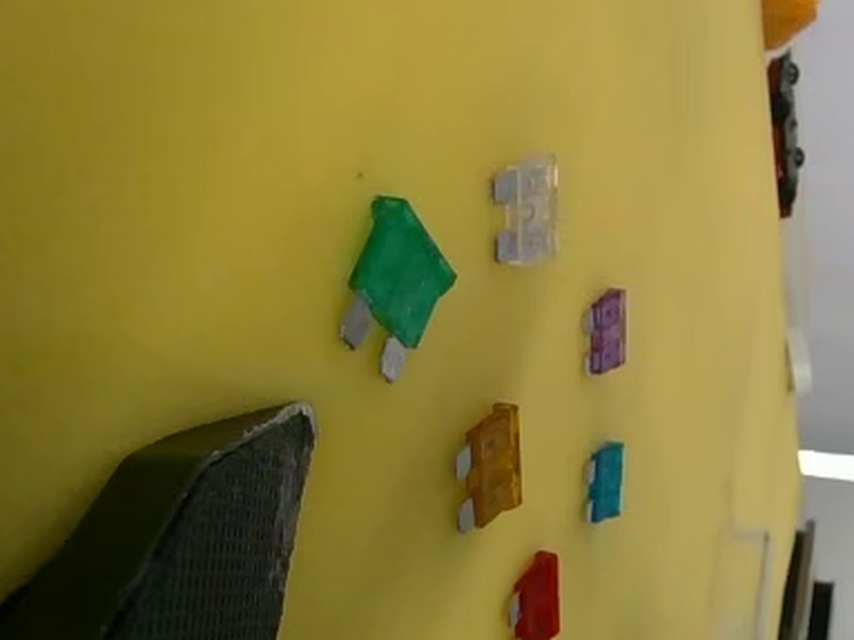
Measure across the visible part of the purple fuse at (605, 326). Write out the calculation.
Real size ≈ 1.9 cm
Endpoints: (605, 293), (605, 371)
Apparent size = 371 − 293 = 78 px
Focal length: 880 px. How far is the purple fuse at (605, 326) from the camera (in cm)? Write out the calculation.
Depth = focal length × real size ÷ apparent size = 880 × 1.9 ÷ 78 = 21.4 cm
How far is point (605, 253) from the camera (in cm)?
21.3
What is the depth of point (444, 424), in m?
0.140
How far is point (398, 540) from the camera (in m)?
0.127
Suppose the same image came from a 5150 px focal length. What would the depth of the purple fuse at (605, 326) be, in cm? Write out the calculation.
Depth = focal length × real size ÷ apparent size = 5150 × 1.9 ÷ 78 = 125.4 cm
